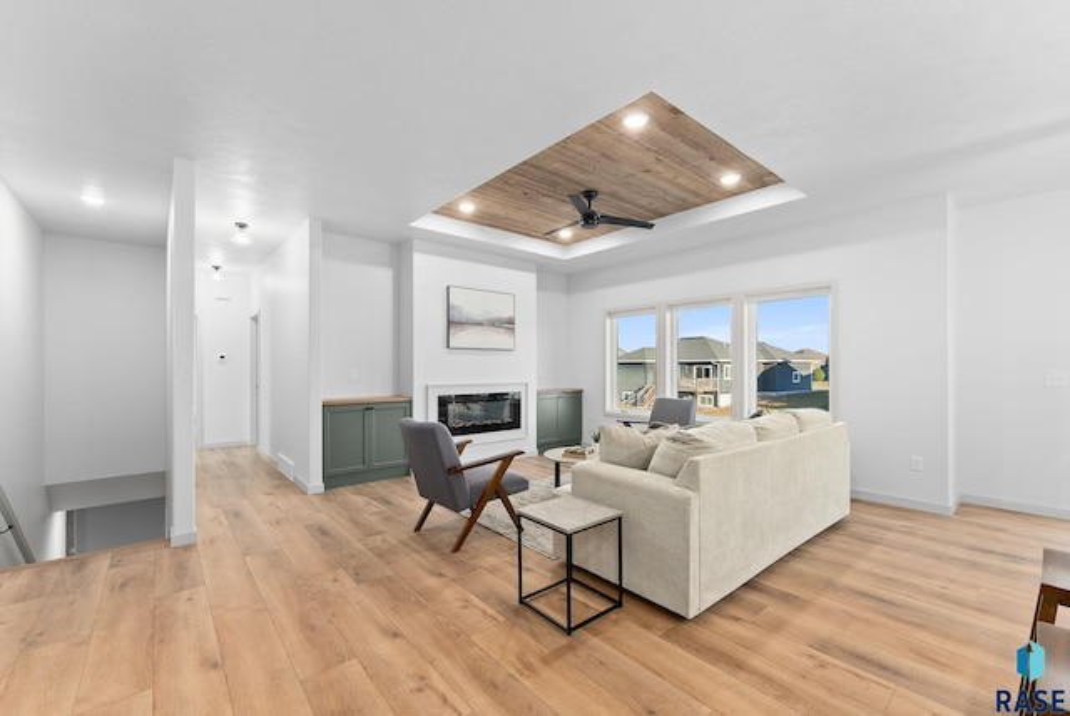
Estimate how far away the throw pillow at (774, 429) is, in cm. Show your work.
Opposite edges: (754, 429), (796, 420)
True size ≈ 28.3 cm
Size in the image = √((796 - 754)² + (429 - 420)²) = 43 px
Focal length ≈ 470 px
Depth = focal length × true size / size in the image = 470 × 28.3 / 43 = 309.3 cm
